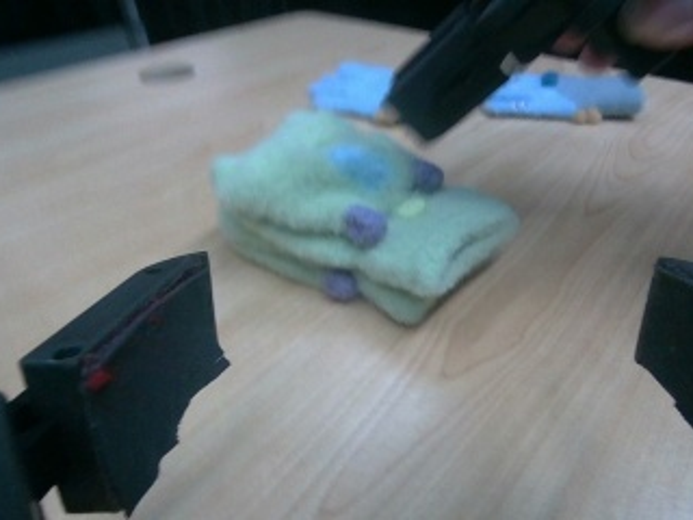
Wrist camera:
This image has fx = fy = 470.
1. Does the spot at (111,278) appear closer to the camera than the spot at (323,451) in this picture?
no
2. Estimate depth: the spot at (126,59).
approximately 48.8 cm
3. What's the distance from my viewpoint to the spot at (48,200)?
approximately 27.1 cm
